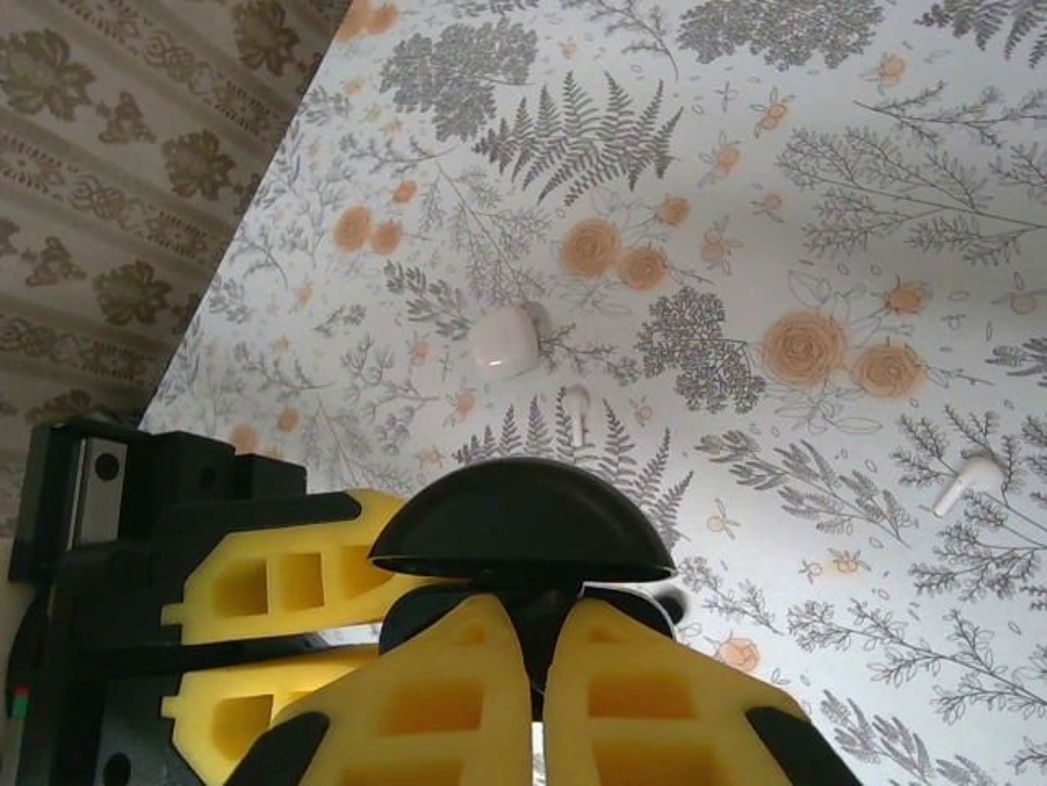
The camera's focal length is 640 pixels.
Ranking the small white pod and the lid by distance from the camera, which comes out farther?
small white pod

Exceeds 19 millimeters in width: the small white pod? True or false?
true

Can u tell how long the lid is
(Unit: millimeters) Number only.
39

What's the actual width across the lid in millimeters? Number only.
20

